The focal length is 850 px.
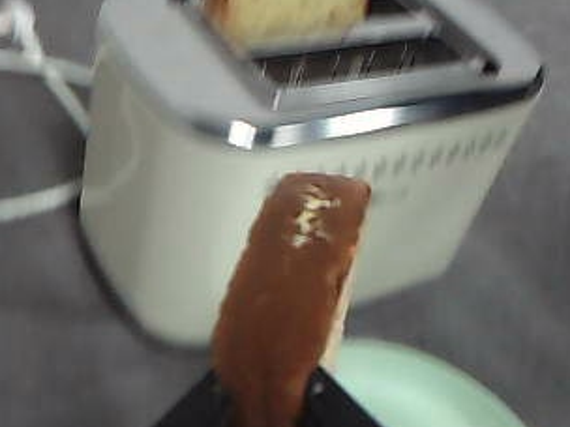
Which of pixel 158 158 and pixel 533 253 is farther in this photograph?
pixel 533 253

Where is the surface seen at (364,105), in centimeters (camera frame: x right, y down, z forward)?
(4.0, -5.4, 42.8)

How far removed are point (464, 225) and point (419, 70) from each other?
0.432 feet

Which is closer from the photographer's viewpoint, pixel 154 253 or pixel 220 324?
pixel 220 324

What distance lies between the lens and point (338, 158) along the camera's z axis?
42.9 cm

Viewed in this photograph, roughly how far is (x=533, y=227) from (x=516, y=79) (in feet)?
0.768

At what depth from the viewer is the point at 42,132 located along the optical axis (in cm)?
63.8

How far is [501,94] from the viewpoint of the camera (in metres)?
0.473

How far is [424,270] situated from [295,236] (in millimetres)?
462

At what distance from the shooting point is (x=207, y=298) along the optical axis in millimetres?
477

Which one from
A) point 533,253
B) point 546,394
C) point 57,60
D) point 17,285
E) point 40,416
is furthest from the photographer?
point 57,60

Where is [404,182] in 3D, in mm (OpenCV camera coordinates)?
(66, -17, 474)

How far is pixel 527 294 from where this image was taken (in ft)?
2.057

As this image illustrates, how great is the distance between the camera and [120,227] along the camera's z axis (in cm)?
48.6

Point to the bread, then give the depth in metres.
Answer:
(289,309), 0.116 metres

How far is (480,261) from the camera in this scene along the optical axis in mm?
644

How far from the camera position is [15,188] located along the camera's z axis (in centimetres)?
58.8

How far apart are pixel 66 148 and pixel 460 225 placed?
29.2 centimetres
